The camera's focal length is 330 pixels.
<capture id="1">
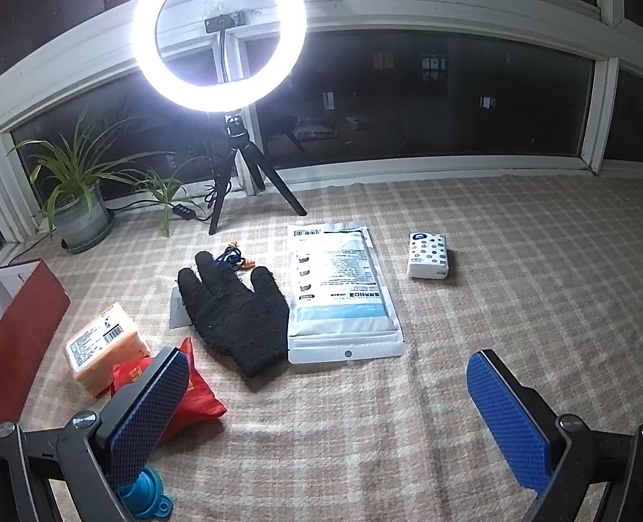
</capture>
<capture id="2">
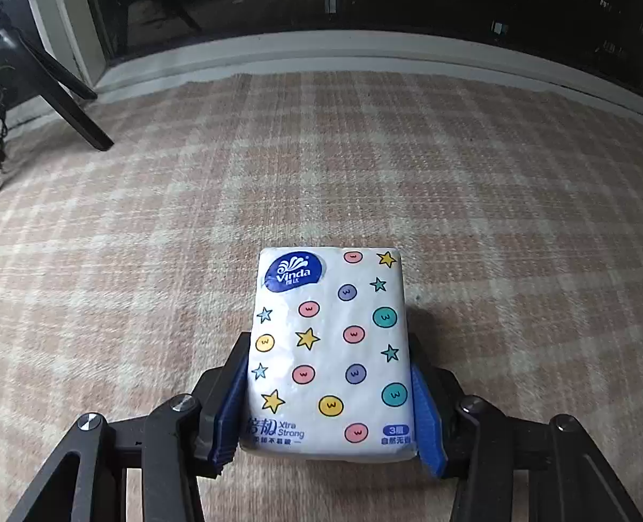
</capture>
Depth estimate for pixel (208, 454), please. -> roughly 6.4 centimeters
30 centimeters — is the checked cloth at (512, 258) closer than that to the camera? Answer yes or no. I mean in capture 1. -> no
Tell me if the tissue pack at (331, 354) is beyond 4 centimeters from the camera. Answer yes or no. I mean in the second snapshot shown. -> yes
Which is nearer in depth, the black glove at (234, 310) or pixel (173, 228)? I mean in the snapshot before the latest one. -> the black glove at (234, 310)
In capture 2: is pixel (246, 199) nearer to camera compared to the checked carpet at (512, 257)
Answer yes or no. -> no
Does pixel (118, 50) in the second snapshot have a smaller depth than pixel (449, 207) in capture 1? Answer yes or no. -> yes
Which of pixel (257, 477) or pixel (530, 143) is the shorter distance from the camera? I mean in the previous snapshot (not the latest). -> pixel (257, 477)
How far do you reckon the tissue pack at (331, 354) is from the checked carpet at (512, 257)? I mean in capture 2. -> roughly 12.3 centimeters
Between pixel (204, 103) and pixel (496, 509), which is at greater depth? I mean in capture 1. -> pixel (204, 103)
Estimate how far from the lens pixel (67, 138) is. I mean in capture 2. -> roughly 25.2 centimeters
